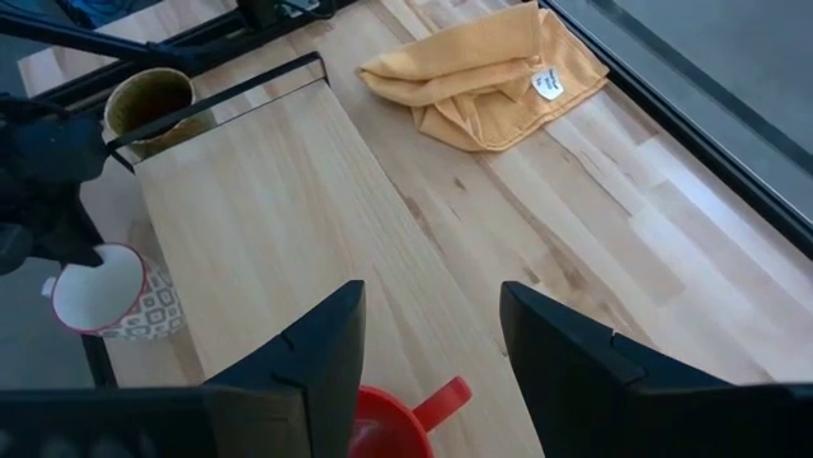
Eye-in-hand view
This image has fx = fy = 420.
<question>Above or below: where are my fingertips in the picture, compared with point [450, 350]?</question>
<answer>The fingertips appear above point [450, 350] in the picture.</answer>
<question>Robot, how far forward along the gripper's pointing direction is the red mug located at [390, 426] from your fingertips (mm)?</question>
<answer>Approx. 71 mm.</answer>
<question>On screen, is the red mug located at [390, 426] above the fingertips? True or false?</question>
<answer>False.</answer>
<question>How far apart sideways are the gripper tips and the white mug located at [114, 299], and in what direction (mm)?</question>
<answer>Should be 278 mm left.</answer>
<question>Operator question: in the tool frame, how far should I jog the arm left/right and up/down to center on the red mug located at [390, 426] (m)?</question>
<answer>The alignment correction needed for the red mug located at [390, 426] in the end effector's frame is 0.018 m left and 0.119 m down.</answer>
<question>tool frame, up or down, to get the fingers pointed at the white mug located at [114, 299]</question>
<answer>In the tool frame, pointing straight at the white mug located at [114, 299] requires the gripper to move down.</answer>
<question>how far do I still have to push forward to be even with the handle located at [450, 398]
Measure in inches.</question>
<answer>About 3.0 in, forward only.</answer>
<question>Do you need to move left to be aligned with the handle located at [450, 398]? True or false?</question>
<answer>False</answer>
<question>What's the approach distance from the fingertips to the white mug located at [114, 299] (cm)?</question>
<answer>23.4 cm ahead.</answer>
